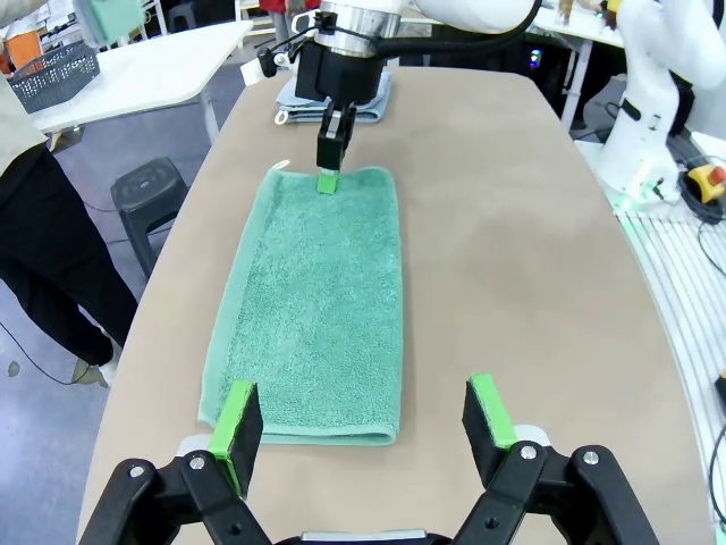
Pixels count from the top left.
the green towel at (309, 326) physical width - 184 mm
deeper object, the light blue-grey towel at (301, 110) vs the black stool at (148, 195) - The black stool
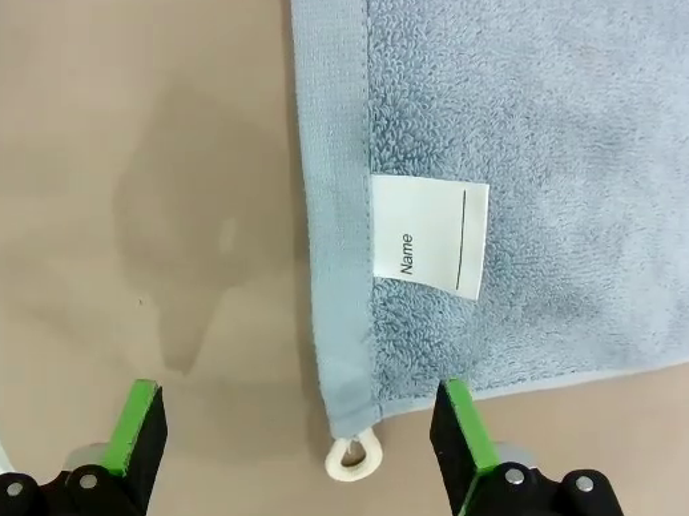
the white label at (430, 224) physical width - 31 mm
